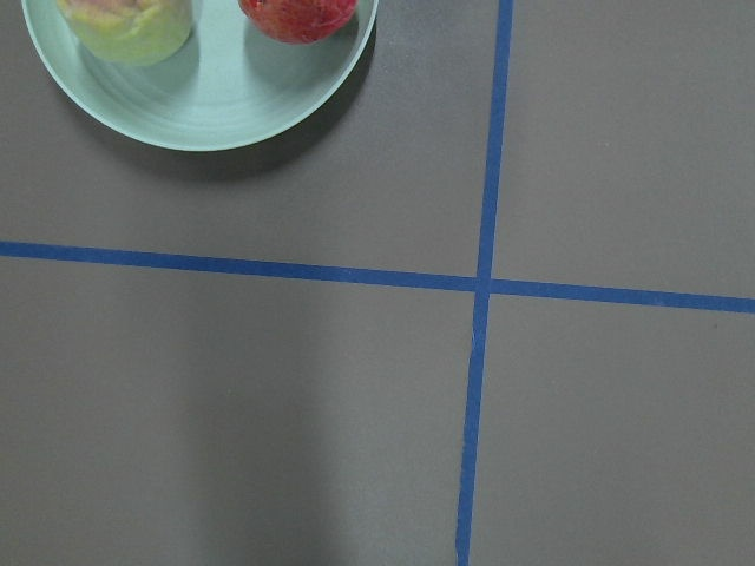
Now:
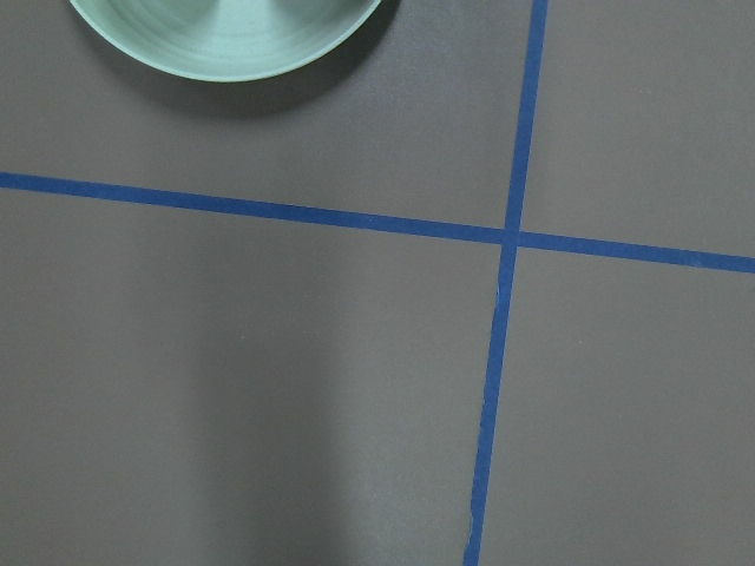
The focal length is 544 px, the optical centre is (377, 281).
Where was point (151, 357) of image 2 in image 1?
[142, 414]
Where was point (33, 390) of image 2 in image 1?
[27, 451]
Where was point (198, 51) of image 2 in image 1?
[179, 120]
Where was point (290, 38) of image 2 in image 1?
[268, 104]
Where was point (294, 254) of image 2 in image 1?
[277, 308]
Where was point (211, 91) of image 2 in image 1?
[193, 156]
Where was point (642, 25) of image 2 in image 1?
[597, 81]
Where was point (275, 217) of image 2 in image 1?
[258, 274]
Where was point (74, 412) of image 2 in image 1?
[68, 470]
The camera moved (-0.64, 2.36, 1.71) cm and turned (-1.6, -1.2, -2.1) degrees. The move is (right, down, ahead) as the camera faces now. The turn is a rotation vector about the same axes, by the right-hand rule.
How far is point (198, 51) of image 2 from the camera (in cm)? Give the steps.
Match in image 1: (179, 120)
Lens distortion: small
With the camera's turn undone = (179, 120) rotated by (1.6, 1.2, 2.1) degrees = (196, 98)
Disparity in y = 98 - 51 = 47 px
Pixels from centre = 98 - 281 = -183 px
Depth = (focal length * move down - pixels from centre * move ahead) / disparity = (544 * 2.36 - (-183) * 1.71) / 47 = (1283.84 - (-312.93)) / 47 = 1596.77 / 47 = 34.0 cm
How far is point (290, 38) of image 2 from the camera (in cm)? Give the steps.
Match in image 1: (268, 104)
Lens distortion: small
With the camera's turn undone = (268, 104) rotated by (1.6, 1.2, 2.1) degrees = (286, 84)
Disparity in y = 84 - 38 = 46 px
Pixels from centre = 84 - 281 = -197 px
Depth = (focal length * move down - pixels from centre * move ahead) / disparity = (544 * 2.36 - (-197) * 1.71) / 46 = (1283.84 - (-336.87)) / 46 = 1620.71 / 46 = 35.2 cm
